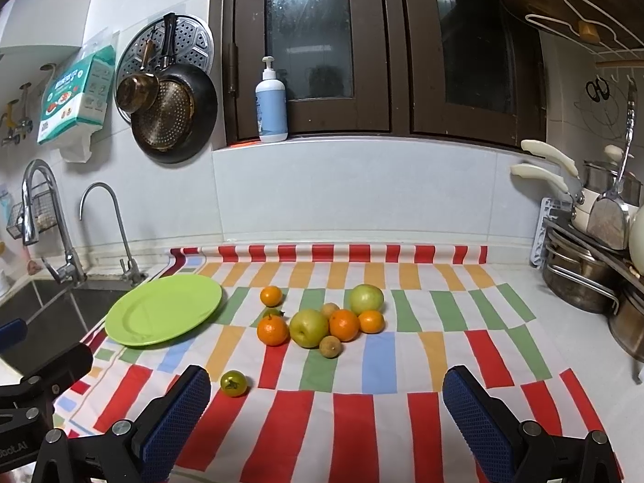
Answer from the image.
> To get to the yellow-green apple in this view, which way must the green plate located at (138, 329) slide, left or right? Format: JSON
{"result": "right"}
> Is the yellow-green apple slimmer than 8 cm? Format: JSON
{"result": true}
